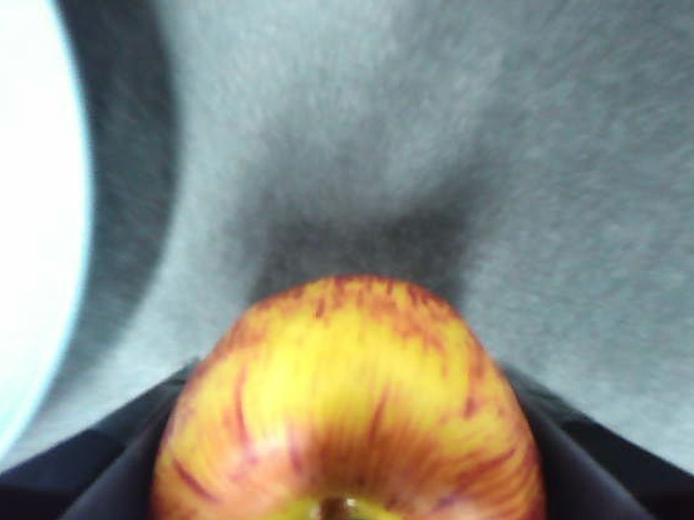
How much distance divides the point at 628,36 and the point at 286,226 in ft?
0.307

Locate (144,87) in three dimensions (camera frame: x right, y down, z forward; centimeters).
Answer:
(-4.9, -4.2, 13.8)

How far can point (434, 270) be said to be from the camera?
146 mm

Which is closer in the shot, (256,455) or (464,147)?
(256,455)

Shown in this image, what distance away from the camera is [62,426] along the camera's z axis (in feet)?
0.508

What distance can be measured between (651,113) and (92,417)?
165mm

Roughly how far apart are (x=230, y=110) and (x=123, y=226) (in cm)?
4.0

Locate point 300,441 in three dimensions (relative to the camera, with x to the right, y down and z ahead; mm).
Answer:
(-6, 25, 77)

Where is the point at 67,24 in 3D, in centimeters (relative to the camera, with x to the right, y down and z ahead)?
(-6.6, -5.6, 13.5)

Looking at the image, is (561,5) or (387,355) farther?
(561,5)

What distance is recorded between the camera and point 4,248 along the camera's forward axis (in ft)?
0.464

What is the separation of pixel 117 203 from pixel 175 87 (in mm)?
32

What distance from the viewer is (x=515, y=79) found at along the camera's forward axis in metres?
0.137

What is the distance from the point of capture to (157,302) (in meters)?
0.148

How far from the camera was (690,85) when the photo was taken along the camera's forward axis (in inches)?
5.42

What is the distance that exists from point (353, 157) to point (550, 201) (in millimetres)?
51

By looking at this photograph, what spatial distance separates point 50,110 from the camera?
128 mm

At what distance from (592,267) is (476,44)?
0.208 ft

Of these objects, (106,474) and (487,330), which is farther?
(487,330)

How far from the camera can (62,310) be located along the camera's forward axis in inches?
5.01

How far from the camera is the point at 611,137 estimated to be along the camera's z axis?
0.459 ft
